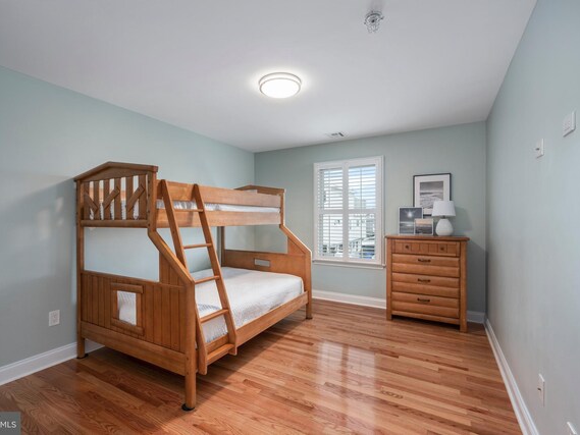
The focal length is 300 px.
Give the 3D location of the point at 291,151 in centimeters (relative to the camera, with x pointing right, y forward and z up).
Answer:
(0, 472, 106)

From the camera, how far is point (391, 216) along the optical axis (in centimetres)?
401

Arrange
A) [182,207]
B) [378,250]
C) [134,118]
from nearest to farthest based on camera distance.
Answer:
[182,207] < [134,118] < [378,250]

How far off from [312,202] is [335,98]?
1950 mm

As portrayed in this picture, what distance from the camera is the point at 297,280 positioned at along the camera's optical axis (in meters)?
3.45

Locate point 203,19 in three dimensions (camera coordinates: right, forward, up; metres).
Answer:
(-0.50, 1.68, 1.14)

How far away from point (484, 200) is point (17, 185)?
4562 millimetres

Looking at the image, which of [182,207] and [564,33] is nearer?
[564,33]

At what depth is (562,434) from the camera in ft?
4.25

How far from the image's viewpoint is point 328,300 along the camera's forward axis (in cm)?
440

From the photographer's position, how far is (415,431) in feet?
5.72

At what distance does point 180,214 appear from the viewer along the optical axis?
2.25 metres

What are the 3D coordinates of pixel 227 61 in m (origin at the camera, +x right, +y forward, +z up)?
(-0.45, 2.12, 1.13)

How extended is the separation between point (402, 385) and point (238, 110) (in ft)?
9.38

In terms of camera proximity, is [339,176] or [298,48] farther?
[339,176]

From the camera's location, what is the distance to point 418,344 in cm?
292

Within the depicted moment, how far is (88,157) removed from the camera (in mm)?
2629

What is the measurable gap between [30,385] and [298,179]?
12.3 feet

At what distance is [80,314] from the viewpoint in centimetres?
249

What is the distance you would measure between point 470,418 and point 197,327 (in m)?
1.79

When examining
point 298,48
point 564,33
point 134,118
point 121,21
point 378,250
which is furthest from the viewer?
point 378,250

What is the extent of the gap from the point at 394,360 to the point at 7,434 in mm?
2678

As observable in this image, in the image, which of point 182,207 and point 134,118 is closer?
point 182,207
